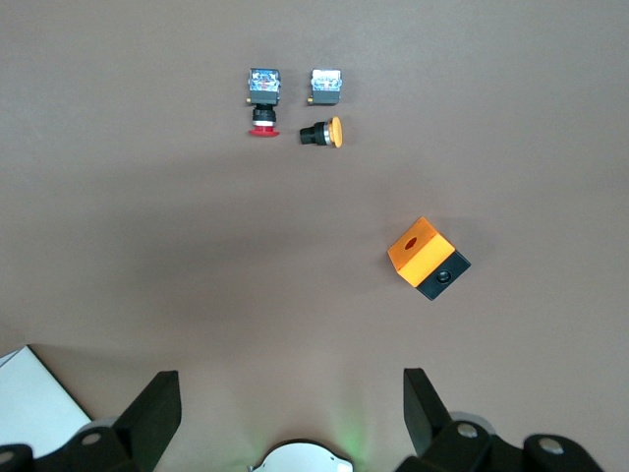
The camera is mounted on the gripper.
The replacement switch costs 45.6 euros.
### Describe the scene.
A robot gripper's dark fingers reach in from the bottom edge over a plain greyish-brown surface. Push-button parts with red and yellow caps lie near the top, and a tilted orange, yellow and black block sits to the right. A white object is partly visible at the lower left, and another rounded white one is at the bottom edge.

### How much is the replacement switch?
45.6 euros

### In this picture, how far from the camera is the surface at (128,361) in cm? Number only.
61.7

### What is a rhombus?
A rhombus is a four-sided flat shape whose sides are all the same length.

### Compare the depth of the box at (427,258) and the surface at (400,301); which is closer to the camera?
box at (427,258)

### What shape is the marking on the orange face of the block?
Oval

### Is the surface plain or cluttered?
Plain

